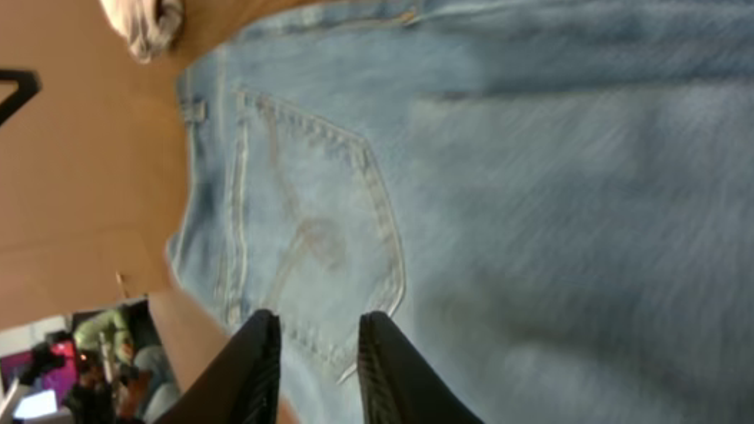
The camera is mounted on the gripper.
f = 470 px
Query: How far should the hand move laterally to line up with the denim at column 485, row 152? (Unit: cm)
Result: right 5.0 cm
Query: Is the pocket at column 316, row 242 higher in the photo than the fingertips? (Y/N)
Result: Y
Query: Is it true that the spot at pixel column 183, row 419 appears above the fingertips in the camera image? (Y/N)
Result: N
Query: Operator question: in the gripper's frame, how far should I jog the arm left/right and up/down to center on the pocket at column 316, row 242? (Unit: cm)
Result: left 0.1 cm, down 6.0 cm
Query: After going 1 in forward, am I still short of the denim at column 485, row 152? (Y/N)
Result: Y
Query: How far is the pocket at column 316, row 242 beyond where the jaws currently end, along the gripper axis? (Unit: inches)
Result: about 4.8 in
